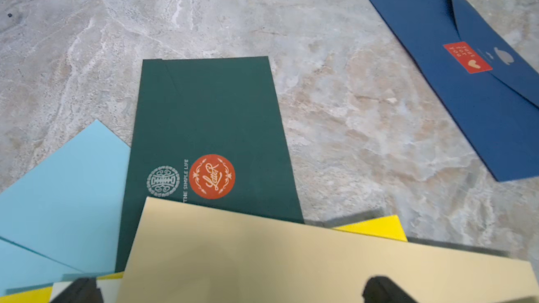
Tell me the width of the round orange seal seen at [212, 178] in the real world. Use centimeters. 3.1
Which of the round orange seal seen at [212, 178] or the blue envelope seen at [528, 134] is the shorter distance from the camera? round orange seal
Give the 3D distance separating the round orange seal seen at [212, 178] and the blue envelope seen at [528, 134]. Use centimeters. 24.5
